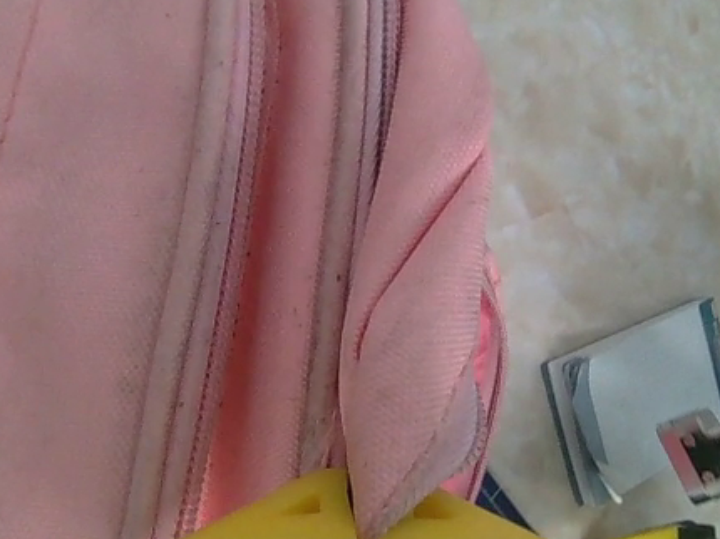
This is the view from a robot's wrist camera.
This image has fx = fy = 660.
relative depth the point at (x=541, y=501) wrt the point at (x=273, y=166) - 28 centimetres
